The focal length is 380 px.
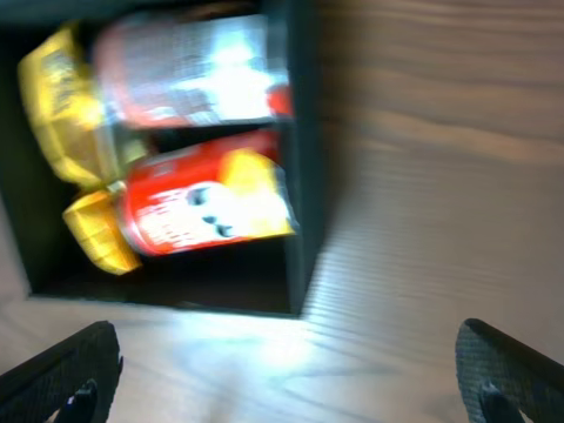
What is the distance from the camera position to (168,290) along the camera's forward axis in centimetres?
26.3

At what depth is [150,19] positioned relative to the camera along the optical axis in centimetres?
19.6

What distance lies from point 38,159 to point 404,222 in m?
0.260

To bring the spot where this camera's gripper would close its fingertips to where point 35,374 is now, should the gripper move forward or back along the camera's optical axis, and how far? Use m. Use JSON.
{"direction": "back", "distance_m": 0.025}

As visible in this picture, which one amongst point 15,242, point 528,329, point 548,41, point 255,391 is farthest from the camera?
point 255,391

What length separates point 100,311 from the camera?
14.35 inches

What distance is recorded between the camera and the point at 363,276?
290 millimetres

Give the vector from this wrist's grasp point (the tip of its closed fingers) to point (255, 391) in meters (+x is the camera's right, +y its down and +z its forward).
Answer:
(-0.025, 0.135, 0.262)

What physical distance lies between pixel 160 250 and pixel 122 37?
0.408 feet

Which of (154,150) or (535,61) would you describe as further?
(154,150)

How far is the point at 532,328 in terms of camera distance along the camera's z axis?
275 millimetres

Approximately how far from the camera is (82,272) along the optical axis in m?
0.289

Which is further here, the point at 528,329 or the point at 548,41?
the point at 528,329

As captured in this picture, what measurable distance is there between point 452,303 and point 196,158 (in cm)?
21.1

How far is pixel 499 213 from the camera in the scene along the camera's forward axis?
0.826ft

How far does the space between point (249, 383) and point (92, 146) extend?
0.247m

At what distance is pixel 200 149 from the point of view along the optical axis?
0.225m

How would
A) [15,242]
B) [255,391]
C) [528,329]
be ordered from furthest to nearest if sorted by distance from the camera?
[255,391], [528,329], [15,242]

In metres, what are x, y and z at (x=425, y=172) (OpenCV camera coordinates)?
(0.096, -0.026, 0.253)

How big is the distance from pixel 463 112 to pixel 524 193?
2.63 inches

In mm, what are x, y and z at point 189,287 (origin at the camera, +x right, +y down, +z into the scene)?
(-64, 53, 266)

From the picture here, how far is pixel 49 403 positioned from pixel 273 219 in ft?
0.485

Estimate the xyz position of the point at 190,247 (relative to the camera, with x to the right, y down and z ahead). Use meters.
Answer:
(-0.057, 0.022, 0.238)

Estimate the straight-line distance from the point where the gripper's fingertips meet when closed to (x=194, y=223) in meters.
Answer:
0.141

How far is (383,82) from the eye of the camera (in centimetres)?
23.9

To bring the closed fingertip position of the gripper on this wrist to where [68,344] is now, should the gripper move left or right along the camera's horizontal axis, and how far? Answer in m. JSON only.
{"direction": "left", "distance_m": 0.045}

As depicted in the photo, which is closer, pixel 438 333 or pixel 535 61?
pixel 535 61
